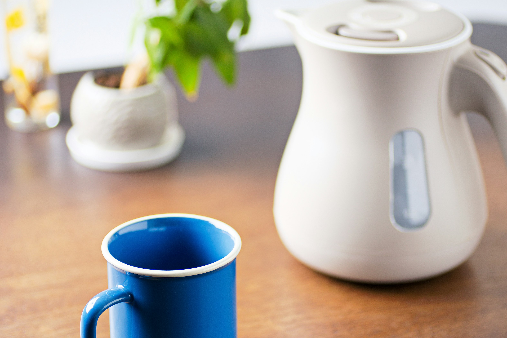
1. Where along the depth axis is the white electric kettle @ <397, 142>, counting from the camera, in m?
In this image, the depth of the white electric kettle @ <397, 142> is roughly 0.734 m.
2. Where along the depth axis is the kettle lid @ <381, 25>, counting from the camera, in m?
In this image, the depth of the kettle lid @ <381, 25> is roughly 0.729 m.
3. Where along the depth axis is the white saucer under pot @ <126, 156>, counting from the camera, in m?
In this image, the depth of the white saucer under pot @ <126, 156> is roughly 0.970 m.
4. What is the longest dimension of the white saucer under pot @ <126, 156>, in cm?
The longest visible dimension of the white saucer under pot @ <126, 156> is 10.8 cm.
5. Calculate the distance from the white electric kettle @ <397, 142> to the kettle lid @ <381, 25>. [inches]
Measured point to point, the white electric kettle @ <397, 142> and the kettle lid @ <381, 25> are 3.4 in apart.
